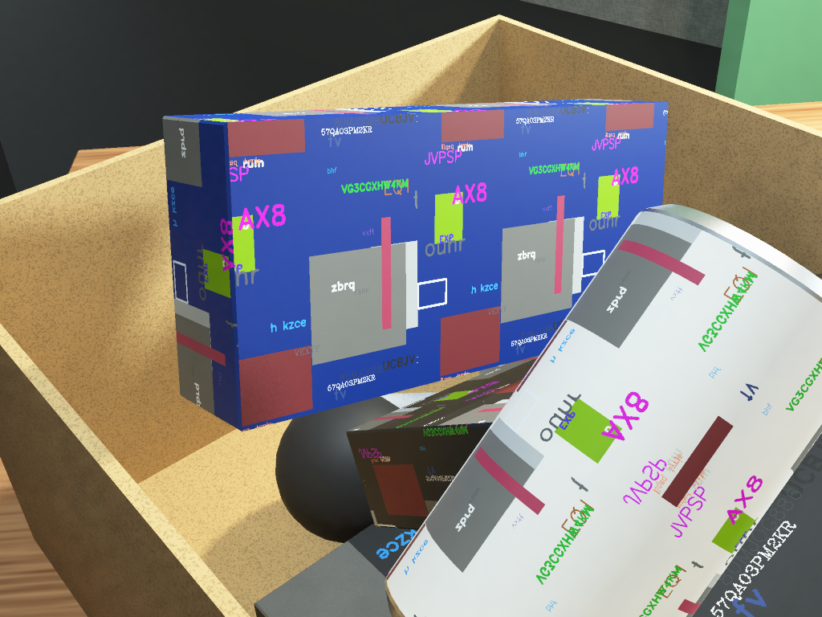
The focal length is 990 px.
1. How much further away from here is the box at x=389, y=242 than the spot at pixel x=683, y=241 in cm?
approx. 7.1 cm
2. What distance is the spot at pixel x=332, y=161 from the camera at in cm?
approx. 27.8 cm
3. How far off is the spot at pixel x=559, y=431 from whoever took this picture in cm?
approx. 22.5 cm
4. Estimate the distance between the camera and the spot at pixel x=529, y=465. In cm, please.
approx. 22.6 cm
